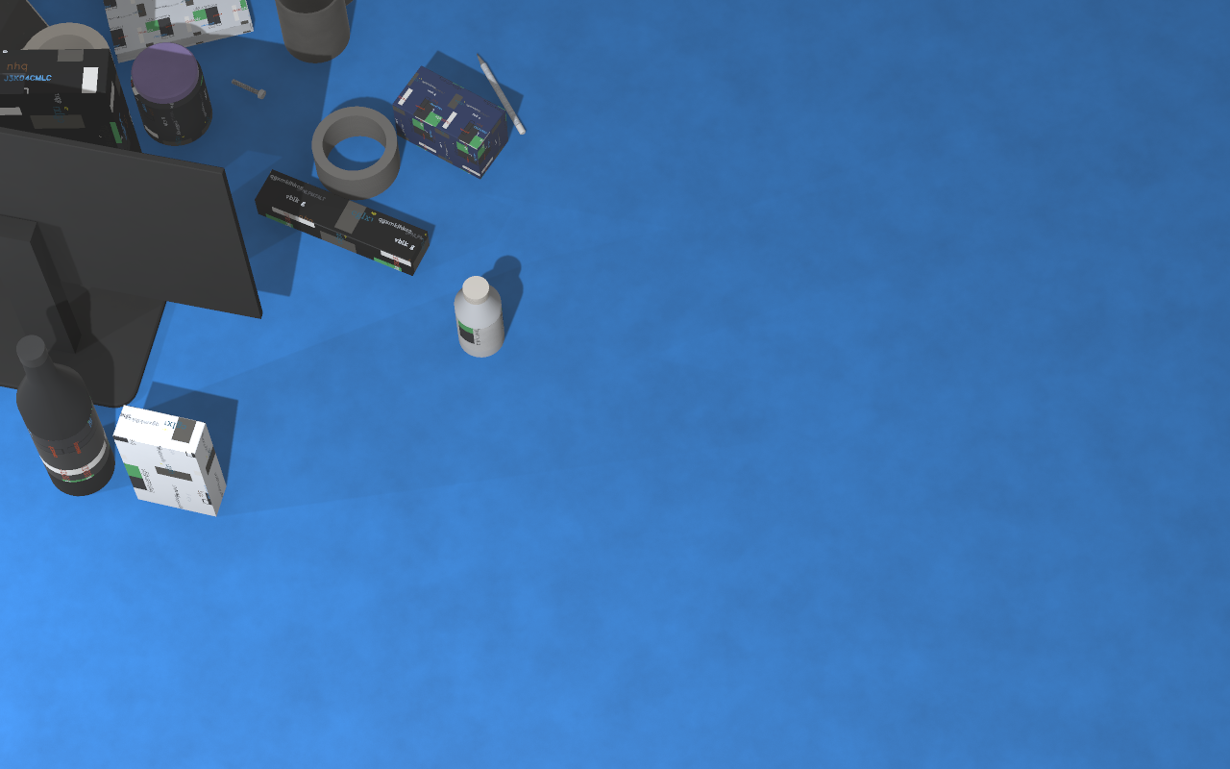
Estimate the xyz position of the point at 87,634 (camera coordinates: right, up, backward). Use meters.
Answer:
(-0.585, -0.278, -3.206)

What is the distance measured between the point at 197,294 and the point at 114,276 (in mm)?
94

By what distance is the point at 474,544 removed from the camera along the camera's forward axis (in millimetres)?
3247

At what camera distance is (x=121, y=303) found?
3375mm

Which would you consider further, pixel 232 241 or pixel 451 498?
pixel 451 498

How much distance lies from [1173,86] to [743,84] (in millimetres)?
521

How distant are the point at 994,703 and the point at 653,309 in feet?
2.006

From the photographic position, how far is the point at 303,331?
11.048 ft

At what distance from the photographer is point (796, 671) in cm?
317.6

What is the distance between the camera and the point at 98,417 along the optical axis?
3.206m

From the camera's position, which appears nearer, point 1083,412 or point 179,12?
point 1083,412

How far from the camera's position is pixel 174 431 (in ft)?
10.248

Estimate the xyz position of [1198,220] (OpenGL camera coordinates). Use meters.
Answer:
(0.691, 0.194, -3.416)

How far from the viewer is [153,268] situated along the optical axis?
315.9 cm

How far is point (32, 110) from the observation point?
3193 mm

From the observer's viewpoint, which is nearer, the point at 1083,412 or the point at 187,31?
the point at 1083,412

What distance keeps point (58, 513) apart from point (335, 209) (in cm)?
48.1

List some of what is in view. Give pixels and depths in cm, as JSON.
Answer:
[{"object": "jar", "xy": [171, 94], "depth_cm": 338.1}, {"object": "bottle", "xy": [479, 317], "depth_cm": 326.8}]
